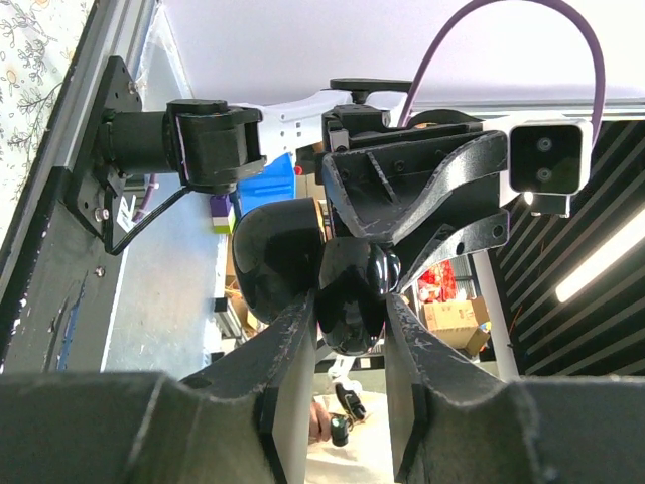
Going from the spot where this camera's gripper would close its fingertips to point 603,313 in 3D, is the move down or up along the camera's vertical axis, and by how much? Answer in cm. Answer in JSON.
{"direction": "down", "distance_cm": 49.7}

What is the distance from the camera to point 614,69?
785mm

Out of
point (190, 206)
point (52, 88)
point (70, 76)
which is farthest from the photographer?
point (190, 206)

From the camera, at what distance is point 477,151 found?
0.22 metres

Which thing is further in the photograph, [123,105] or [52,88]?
[123,105]

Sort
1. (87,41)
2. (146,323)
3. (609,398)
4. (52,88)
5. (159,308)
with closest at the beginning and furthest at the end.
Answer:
(609,398), (52,88), (87,41), (146,323), (159,308)

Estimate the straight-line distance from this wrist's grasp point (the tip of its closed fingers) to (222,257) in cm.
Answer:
83.5

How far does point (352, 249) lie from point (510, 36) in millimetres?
762

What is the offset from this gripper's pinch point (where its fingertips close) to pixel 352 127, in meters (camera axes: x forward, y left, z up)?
(0.206, -0.016, 0.114)

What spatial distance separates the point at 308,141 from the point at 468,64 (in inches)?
17.01

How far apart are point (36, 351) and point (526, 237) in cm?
406.7

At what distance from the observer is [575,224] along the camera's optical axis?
3141mm

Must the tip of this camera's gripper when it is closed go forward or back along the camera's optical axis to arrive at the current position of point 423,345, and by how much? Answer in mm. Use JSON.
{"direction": "back", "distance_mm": 59}

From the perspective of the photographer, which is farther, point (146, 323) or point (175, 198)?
point (146, 323)

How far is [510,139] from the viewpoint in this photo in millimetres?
255

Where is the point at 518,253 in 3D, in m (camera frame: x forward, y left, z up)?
(3.983, -1.870, -0.110)

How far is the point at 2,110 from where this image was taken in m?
0.32

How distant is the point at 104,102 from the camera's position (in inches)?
17.36

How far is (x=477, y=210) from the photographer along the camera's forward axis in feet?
0.78

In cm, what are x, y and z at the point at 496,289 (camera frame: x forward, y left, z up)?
(430.1, -178.5, -48.9)

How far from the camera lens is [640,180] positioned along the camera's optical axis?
248.7 centimetres

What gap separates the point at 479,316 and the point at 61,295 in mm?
3961

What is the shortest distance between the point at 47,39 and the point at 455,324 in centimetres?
384.5

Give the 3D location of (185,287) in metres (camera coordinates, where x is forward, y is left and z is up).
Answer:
(0.694, 0.211, -0.072)

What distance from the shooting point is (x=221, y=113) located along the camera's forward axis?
1.396 ft

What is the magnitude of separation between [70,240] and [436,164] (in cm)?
31.6
